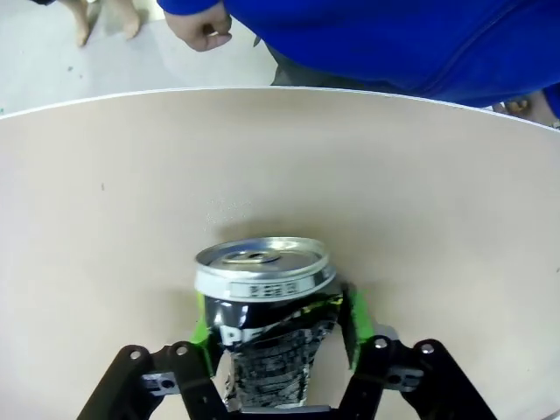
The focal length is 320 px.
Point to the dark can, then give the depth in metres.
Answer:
(263, 306), 0.105 metres

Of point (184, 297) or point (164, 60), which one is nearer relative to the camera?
point (184, 297)

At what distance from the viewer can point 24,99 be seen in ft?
3.197

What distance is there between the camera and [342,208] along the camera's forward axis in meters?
0.155

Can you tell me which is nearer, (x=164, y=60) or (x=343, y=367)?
(x=343, y=367)

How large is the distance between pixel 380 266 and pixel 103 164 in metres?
0.156

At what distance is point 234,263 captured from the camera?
0.115 m

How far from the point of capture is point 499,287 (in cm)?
16.4

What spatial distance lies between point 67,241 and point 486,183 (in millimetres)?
244

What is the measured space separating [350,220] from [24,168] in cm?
19.4

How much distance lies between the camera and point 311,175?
0.499 ft

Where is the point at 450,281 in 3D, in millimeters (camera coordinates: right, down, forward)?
(98, 37, 162)

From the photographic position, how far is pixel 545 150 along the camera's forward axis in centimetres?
15.2

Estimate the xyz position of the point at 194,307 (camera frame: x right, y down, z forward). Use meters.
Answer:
(-0.046, 0.049, 0.160)

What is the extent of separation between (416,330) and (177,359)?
0.137m

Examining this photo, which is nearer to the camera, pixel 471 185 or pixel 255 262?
pixel 255 262

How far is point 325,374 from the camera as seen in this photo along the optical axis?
0.168 m

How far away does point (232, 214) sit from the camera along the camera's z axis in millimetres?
154
